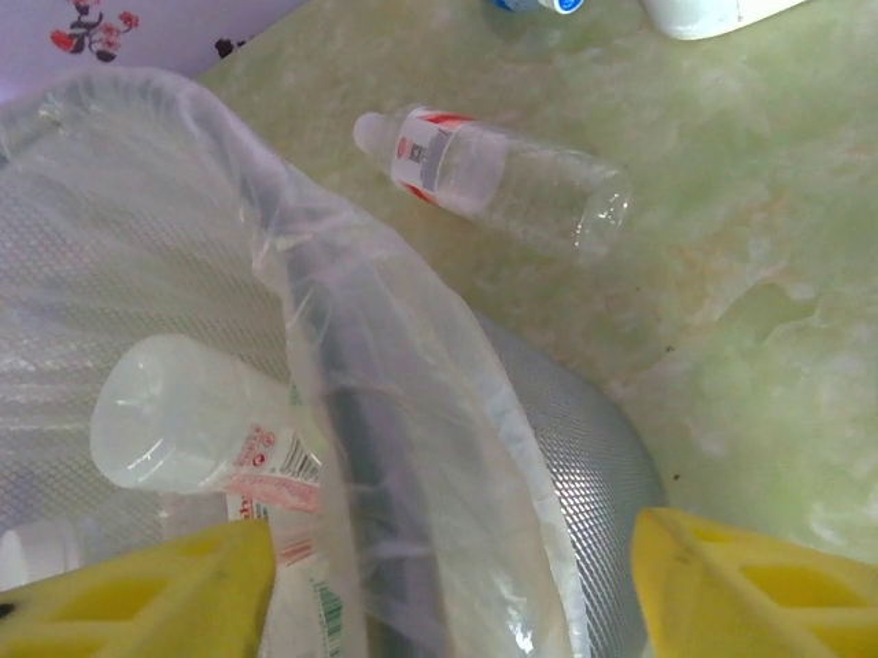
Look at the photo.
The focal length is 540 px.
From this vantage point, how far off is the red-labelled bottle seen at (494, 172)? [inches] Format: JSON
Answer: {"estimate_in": 13.3}
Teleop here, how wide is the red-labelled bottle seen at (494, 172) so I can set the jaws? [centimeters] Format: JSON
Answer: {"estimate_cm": 6.0}
